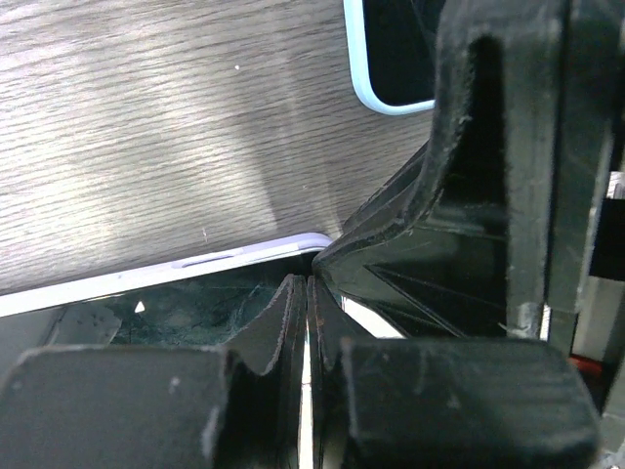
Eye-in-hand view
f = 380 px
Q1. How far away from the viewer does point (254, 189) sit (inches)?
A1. 5.7 in

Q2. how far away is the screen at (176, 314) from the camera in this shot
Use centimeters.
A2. 15.9 cm

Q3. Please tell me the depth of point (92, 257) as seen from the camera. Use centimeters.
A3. 14.2 cm

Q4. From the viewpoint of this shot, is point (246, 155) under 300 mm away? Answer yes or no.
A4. Yes

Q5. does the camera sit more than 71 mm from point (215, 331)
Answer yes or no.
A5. Yes

